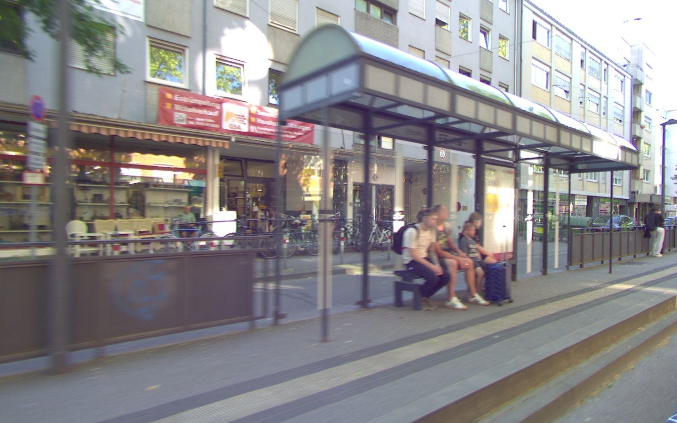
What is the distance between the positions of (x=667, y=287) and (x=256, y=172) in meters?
16.4

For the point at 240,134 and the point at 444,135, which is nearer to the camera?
the point at 444,135

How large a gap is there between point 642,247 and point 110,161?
1629 centimetres

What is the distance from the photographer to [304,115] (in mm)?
4730

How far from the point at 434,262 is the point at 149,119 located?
1034 cm

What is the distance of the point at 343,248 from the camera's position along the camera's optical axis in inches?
528

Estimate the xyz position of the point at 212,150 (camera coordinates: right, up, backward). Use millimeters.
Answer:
(-4077, 1895, -13494)

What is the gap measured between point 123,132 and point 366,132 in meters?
7.84

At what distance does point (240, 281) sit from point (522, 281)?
5.56 meters

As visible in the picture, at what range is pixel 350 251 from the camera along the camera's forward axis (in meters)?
13.6

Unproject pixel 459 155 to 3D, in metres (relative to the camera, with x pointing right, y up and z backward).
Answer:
(1.98, 0.88, -6.68)

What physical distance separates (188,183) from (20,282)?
10.9m

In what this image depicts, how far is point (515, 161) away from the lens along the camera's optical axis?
24.9 ft

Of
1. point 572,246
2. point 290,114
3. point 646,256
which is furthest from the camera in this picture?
point 646,256

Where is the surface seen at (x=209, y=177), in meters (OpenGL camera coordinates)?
(-4.17, 1.05, -13.46)

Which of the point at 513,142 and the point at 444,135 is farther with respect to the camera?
the point at 513,142

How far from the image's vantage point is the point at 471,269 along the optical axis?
559 cm

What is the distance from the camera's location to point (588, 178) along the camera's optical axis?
3245cm

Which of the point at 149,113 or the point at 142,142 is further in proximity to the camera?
the point at 142,142

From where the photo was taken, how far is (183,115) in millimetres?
11601

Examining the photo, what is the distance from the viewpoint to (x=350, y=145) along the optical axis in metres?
17.1

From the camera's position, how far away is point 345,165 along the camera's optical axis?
56.7ft

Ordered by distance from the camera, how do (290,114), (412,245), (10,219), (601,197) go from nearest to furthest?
(290,114), (412,245), (10,219), (601,197)
